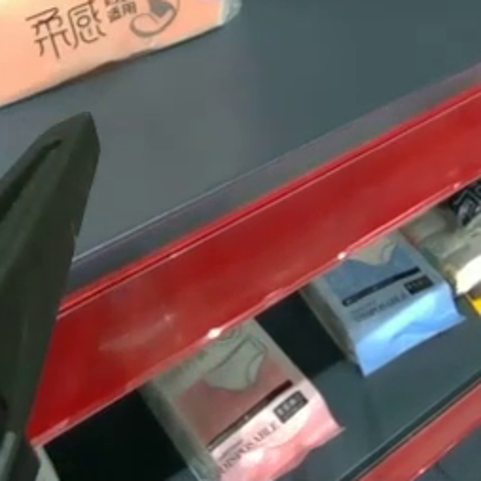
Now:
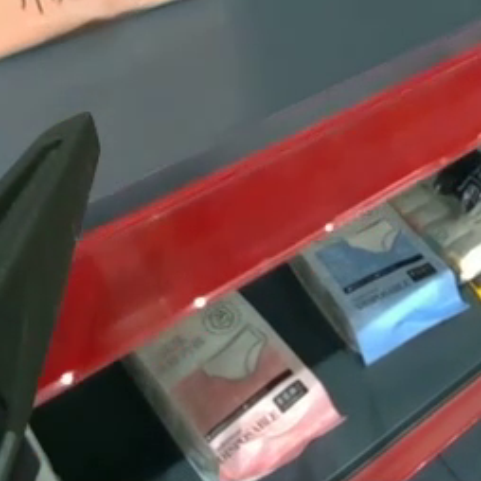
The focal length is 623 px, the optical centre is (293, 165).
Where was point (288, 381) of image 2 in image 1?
[288, 392]
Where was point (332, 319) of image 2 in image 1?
[331, 330]
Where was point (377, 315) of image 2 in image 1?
[375, 327]
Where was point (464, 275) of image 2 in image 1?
[460, 288]
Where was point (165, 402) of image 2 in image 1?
[169, 412]
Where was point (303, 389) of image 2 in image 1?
[303, 400]
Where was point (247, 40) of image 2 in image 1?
[252, 83]
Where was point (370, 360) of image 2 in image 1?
[368, 371]
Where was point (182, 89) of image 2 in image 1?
[192, 134]
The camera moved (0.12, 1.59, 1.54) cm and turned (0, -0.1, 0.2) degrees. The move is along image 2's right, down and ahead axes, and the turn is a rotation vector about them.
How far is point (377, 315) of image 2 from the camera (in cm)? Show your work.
Match in image 1: (375, 327)
Lens distortion: small
With the camera's turn undone = (375, 327) rotated by (0, 0.1, -0.2) degrees = (377, 327)
Shift in y = 327 - 315 = 12 px
Pixels from centre = 327 - 165 = 162 px
Depth = (focal length · move down - pixels from centre · move ahead) / shift = (623 · 1.59 - 162 · 1.54) / 12 = (990.57 - 249.48) / 12 = 741.09 / 12 = 61.8 cm
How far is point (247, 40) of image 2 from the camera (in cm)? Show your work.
Match in image 1: (252, 83)
Lens distortion: small
With the camera's turn undone = (252, 83) rotated by (0, 0.1, -0.2) degrees = (253, 83)
Shift in y = 83 - 40 = 43 px
Pixels from centre = 83 - 165 = -82 px
Depth = (focal length · move down - pixels from centre · move ahead) / shift = (623 · 1.59 - (-82) · 1.54) / 43 = (990.57 - (-126.28)) / 43 = 1116.85 / 43 = 26.0 cm
